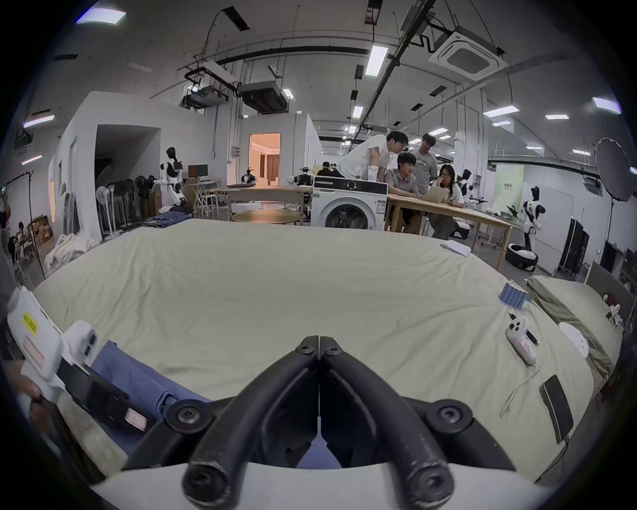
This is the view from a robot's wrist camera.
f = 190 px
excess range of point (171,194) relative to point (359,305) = 245 centimetres.
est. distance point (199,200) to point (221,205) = 73 centimetres.
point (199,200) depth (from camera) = 379 centimetres.
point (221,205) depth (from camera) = 446 centimetres.
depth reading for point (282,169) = 580 centimetres.
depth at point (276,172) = 619 centimetres.
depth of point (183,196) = 304 centimetres.
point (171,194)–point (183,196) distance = 27 centimetres.
